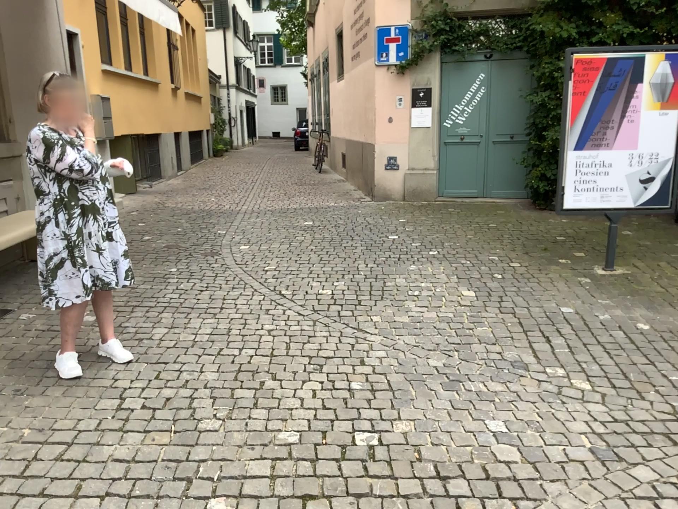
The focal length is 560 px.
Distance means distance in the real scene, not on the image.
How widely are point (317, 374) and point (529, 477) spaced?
1.29 metres

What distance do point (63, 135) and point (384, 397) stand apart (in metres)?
2.11

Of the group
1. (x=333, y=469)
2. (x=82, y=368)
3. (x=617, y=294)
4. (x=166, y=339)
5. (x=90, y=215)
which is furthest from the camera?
(x=617, y=294)

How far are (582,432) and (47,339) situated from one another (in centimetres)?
316

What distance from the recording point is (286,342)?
12.0ft

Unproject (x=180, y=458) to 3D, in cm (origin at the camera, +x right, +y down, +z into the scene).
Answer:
(-64, 86, 237)

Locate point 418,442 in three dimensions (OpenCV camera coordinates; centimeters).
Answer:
(39, 85, 255)

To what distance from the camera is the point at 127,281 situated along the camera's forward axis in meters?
3.18

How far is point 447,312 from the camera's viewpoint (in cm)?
422

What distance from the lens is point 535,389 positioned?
307 centimetres

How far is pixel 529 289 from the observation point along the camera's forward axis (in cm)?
472

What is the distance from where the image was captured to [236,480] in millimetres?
2244

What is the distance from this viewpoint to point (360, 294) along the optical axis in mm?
4652

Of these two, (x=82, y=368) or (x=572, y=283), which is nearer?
(x=82, y=368)

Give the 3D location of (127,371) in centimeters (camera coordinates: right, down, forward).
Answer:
(-116, 66, 317)

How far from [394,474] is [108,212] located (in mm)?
1994

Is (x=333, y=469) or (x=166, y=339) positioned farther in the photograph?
(x=166, y=339)

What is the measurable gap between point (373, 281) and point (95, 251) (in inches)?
102

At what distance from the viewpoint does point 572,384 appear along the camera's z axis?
124 inches

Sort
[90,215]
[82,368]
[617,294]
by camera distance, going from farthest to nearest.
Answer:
[617,294] → [82,368] → [90,215]

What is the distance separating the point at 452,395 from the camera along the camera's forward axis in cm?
300

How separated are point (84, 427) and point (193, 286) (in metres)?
2.24
